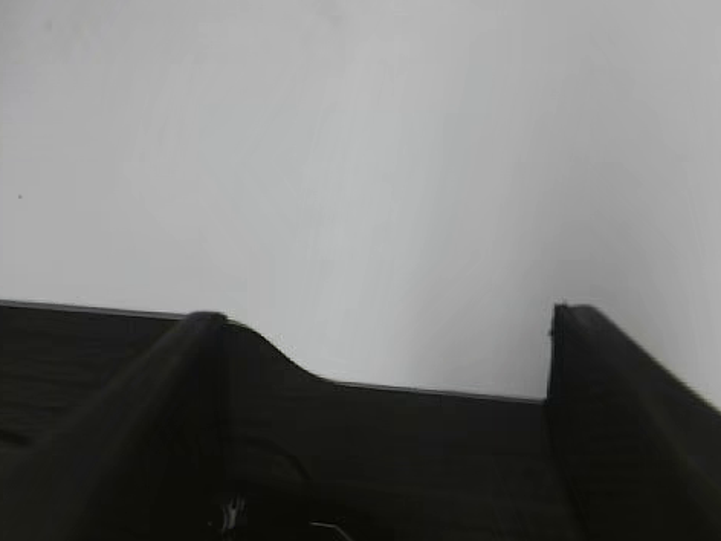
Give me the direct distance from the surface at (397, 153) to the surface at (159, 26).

6.1 inches

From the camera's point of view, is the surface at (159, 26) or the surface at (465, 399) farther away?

the surface at (159, 26)

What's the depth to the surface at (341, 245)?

14.2 inches

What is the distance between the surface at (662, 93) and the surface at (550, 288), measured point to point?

4.5 inches

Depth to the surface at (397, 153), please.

14.5 inches

